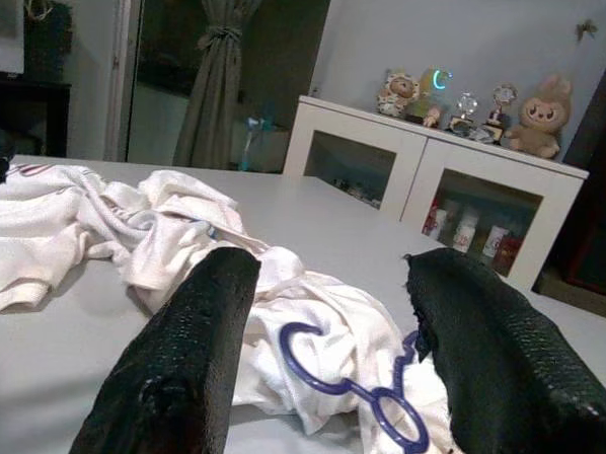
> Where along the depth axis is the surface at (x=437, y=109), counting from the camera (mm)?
Around 1372 mm
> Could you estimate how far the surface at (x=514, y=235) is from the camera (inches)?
Around 45.3 in
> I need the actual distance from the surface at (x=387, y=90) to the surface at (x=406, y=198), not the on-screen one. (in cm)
Around 50.1 cm
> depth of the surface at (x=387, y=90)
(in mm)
Around 1462 mm
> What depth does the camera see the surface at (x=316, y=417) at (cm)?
Around 26.9 cm
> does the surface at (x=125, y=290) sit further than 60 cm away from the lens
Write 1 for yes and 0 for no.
0
